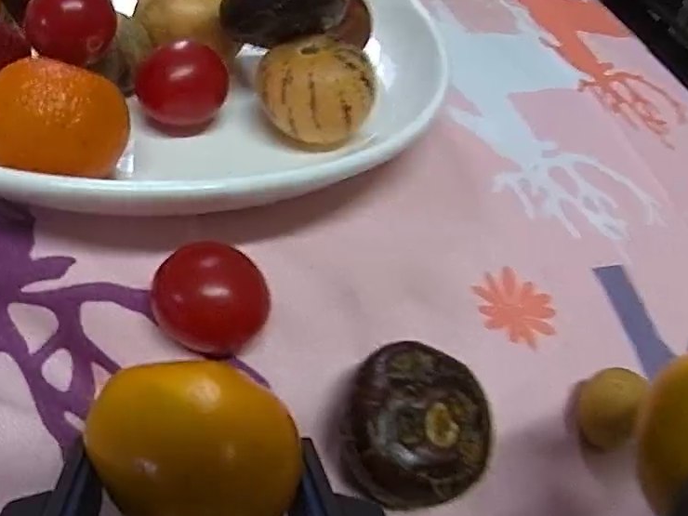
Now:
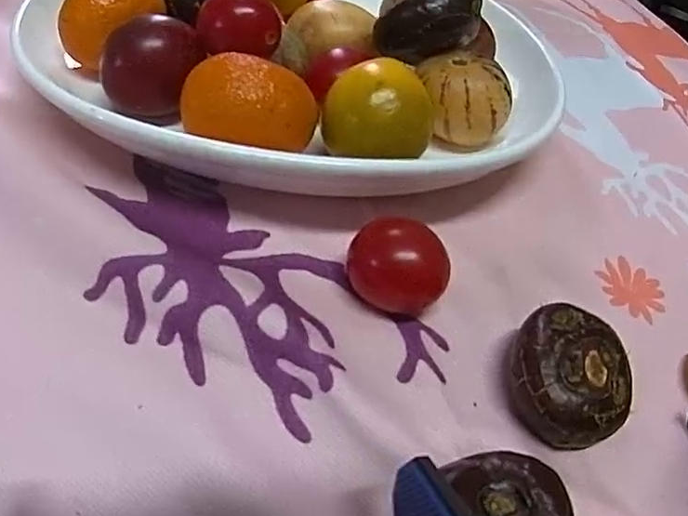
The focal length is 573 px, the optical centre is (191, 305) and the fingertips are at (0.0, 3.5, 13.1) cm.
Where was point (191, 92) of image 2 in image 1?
out of view
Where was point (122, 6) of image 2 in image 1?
out of view
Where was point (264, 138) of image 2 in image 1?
[56, 160]
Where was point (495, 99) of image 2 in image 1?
[347, 93]
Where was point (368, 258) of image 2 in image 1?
[171, 293]
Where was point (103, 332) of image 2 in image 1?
out of view
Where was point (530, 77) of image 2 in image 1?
[408, 62]
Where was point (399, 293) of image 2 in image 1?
[208, 332]
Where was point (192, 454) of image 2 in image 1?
out of view
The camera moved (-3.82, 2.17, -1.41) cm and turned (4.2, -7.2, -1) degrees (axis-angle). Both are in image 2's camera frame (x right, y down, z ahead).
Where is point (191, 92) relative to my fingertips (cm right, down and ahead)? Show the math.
In image 1: out of view, so can't triangulate
Estimated depth: about 17.3 cm
Right of the camera: about 0.0 cm
Down from the camera: about -6.8 cm
From the fingertips = (right, down, depth) - fingertips = (0.0, -6.8, 17.3) - (0.0, 3.5, 13.1) = (0.0, -10.3, 4.2) cm
Is that point where the fingertips would close? no
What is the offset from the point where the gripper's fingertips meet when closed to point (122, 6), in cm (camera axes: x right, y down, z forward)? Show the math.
In image 1: out of view, so can't triangulate
Estimated depth: about 20.8 cm
Right of the camera: about -2.8 cm
Down from the camera: about -12.1 cm
From the fingertips = (right, down, depth) - fingertips = (-2.8, -12.1, 20.8) - (0.0, 3.5, 13.1) = (-2.8, -15.6, 7.7) cm
Is that point where the fingertips would close? no
